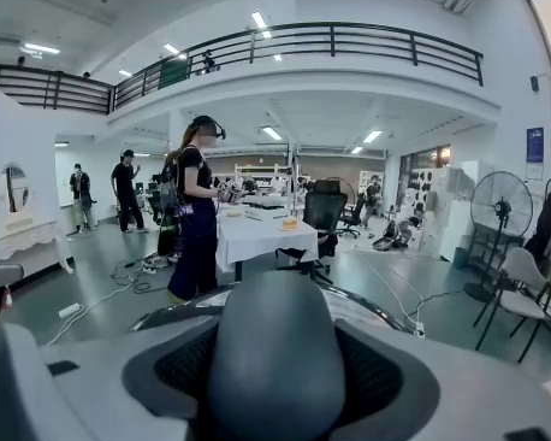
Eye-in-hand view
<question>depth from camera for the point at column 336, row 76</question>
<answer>about 204.0 centimetres</answer>
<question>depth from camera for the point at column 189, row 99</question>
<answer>about 263.0 centimetres</answer>
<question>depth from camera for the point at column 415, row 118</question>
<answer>about 290.5 centimetres</answer>
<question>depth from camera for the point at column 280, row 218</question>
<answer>about 158.9 centimetres</answer>
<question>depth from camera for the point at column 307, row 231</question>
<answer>about 122.4 centimetres</answer>
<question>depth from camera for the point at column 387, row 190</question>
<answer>about 486.3 centimetres</answer>
